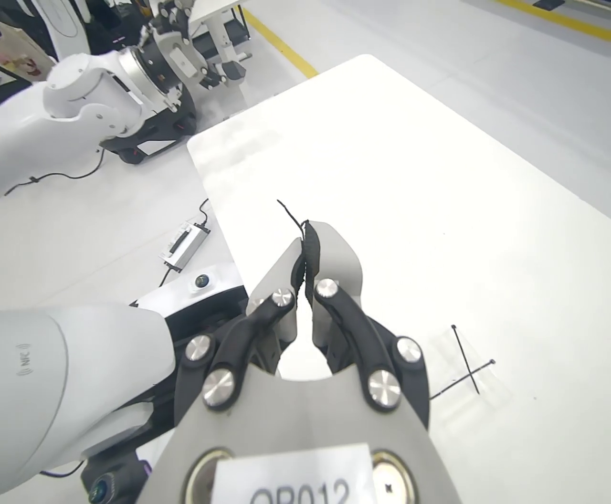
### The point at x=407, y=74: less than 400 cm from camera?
Yes.

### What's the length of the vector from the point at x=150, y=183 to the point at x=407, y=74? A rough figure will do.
199 cm.

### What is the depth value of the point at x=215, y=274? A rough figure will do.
78 cm.

